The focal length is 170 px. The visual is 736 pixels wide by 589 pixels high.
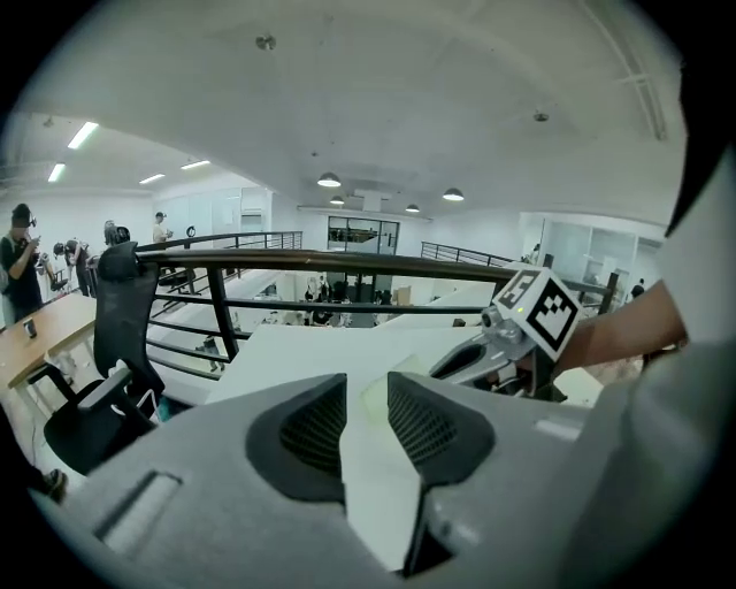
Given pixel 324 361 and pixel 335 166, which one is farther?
pixel 335 166

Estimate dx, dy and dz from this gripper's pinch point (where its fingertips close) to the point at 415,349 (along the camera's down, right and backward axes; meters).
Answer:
(0.138, 0.152, -0.434)

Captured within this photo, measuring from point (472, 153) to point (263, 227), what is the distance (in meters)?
5.990

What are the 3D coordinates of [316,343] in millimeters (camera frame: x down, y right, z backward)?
(163, -156, -517)

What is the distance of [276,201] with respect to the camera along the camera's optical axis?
4.667 m

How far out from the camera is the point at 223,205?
3.881 metres

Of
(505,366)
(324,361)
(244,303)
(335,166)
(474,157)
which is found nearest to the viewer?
(505,366)

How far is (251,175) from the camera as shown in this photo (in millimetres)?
2717

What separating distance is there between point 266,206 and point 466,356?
19.299 feet

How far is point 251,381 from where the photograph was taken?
33.6 cm

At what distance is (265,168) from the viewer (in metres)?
3.008

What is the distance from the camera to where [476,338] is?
0.674ft

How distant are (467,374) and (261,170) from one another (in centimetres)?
453.2

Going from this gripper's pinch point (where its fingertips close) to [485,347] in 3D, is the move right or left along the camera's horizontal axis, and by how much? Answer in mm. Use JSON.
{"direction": "right", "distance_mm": 133}

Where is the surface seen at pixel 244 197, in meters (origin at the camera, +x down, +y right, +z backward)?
(-2.799, -3.644, -4.168)

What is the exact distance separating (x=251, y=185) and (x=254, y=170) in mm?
1687

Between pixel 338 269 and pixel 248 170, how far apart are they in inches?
144.30

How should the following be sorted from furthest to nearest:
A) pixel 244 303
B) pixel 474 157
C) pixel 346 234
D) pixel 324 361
1. pixel 346 234
2. pixel 474 157
3. pixel 244 303
4. pixel 324 361

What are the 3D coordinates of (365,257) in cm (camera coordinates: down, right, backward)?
(-13.2, -0.7, -66.0)

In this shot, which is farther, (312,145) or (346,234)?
(346,234)

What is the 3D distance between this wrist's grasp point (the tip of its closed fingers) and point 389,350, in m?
0.444

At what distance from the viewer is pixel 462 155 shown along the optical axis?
3.299 m

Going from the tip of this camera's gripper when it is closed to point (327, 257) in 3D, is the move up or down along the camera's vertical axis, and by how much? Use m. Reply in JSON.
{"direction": "up", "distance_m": 0.182}

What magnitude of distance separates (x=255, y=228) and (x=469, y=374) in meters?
6.051

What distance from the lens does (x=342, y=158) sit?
395.7cm

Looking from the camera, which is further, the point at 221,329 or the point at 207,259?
the point at 221,329

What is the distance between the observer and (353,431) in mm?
269
